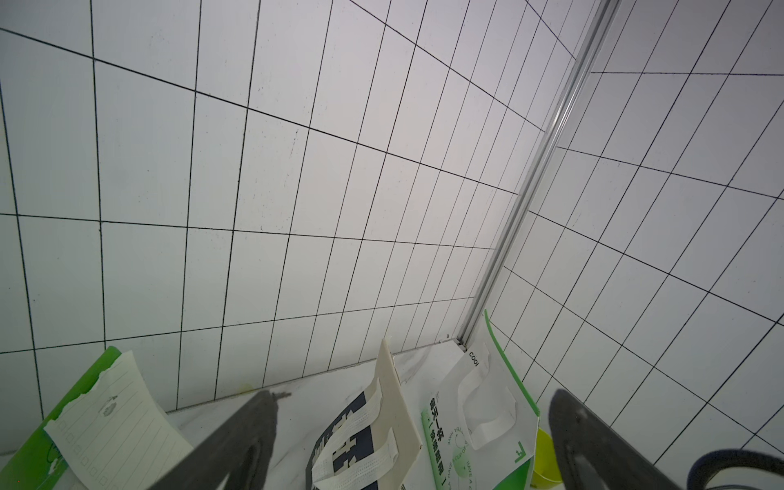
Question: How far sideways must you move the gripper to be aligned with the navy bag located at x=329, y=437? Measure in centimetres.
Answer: 9.6 to the left

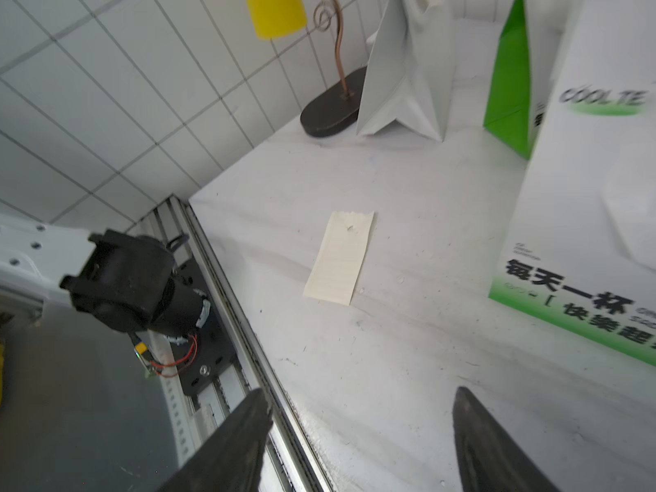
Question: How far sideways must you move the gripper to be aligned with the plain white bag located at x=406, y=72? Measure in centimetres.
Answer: 6.2 to the right

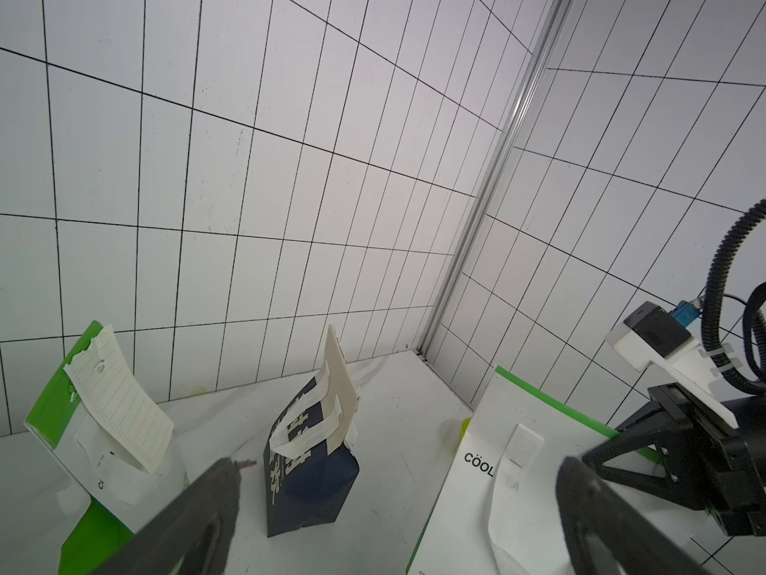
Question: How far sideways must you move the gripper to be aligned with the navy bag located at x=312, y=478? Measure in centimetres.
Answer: 9.8 to the left

